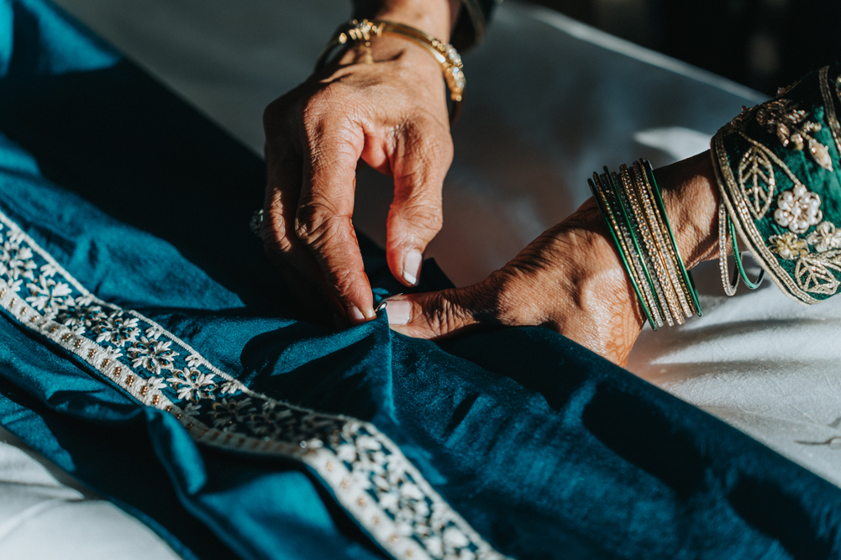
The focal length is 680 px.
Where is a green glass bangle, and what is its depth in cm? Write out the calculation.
Pixel: (635, 238)
Opposite edges: (607, 165), (662, 316)
Apparent size = √((662 − 607)² + (316 − 165)²) = 161 px
Actual size ≈ 5.7 cm
Distance = focal length × actual size ÷ apparent size = 680 × 5.7 ÷ 161 = 24.1 cm
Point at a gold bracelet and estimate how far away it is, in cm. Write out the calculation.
Pixel: (407, 33)
Opposite edges: (339, 26), (465, 78)
Apparent size = √((465 − 339)² + (78 − 26)²) = 136 px
Actual size ≈ 6.8 cm
Distance = focal length × actual size ÷ apparent size = 680 × 6.8 ÷ 136 = 34.0 cm
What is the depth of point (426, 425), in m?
0.209
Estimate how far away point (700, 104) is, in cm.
37.0
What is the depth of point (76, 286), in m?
0.256
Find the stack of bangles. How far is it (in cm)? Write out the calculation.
Pixel: (647, 242)
Opposite edges: (607, 168), (679, 323)
Apparent size = √((679 − 607)² + (323 − 168)²) = 171 px
Actual size ≈ 6.1 cm
Distance = focal length × actual size ÷ apparent size = 680 × 6.1 ÷ 171 = 24.3 cm
